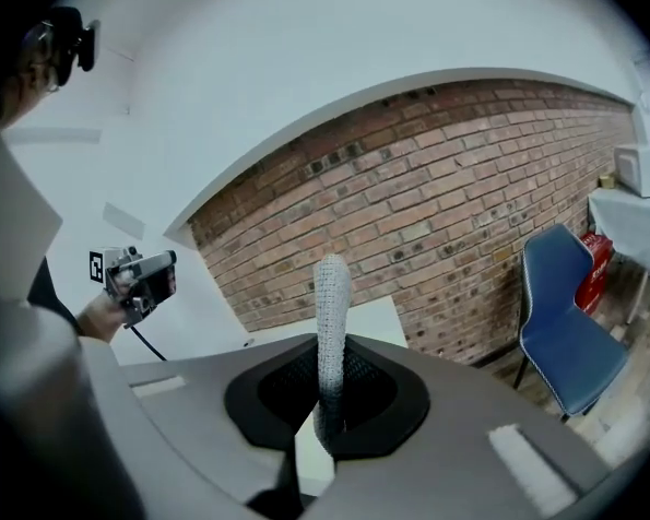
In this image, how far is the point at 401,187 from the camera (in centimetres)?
50.5

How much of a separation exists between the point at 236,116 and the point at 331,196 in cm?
42.0

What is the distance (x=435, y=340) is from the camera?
2.206ft

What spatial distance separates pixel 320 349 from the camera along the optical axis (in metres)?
0.089

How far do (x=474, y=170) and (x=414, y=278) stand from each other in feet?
1.569

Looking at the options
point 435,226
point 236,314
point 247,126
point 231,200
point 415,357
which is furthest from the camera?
point 236,314

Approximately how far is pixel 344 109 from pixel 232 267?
796 mm

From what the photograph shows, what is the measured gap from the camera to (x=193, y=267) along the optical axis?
2.381 ft

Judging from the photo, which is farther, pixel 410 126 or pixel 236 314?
pixel 236 314

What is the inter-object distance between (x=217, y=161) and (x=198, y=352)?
809 mm

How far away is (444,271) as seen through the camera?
22.22 inches

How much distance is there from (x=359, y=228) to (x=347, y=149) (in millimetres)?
287

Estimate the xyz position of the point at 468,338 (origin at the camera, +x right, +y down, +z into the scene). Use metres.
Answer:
(0.737, 0.416, 0.636)

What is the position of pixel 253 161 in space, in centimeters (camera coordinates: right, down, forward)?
(-25.2, -34.3, 50.1)

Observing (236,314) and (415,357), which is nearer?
(415,357)

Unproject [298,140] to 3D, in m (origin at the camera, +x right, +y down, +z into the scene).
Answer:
(-0.100, -0.433, 0.514)

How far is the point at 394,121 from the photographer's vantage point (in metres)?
0.431

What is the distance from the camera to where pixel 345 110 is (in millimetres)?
402

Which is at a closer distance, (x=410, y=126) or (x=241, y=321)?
(x=410, y=126)

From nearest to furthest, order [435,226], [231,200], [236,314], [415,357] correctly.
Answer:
[415,357], [435,226], [231,200], [236,314]

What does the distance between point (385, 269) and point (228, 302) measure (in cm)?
81.5

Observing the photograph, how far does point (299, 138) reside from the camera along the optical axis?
1.676 feet

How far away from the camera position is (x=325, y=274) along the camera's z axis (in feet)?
0.316
